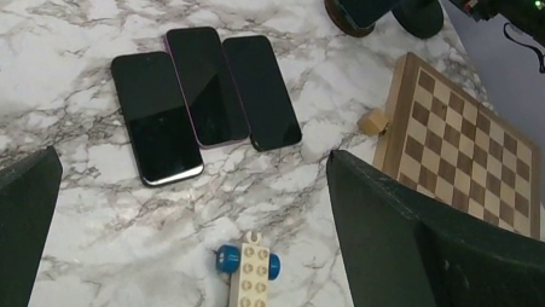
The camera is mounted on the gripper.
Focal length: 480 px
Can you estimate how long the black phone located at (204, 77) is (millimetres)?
I'd say 142 millimetres.
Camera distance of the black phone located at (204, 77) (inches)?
21.6 inches from the camera.
